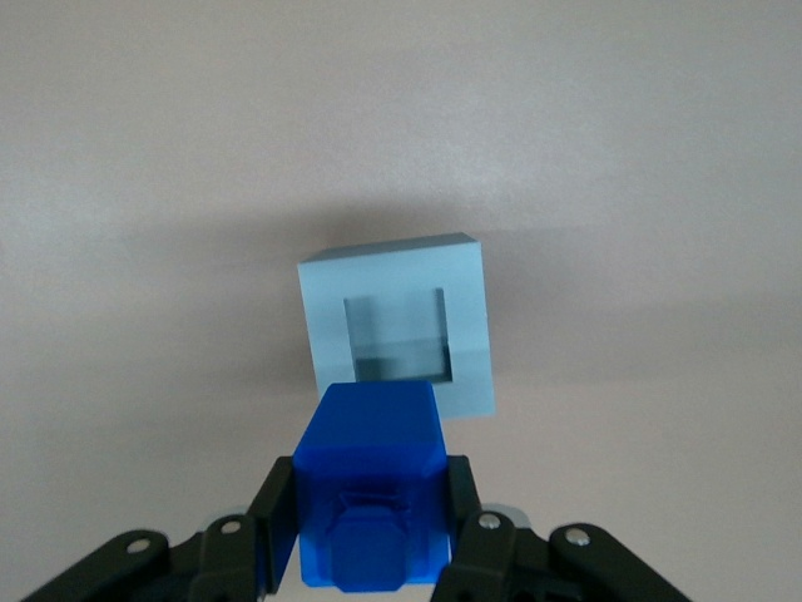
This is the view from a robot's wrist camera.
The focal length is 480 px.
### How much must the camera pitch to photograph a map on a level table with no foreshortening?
10 degrees

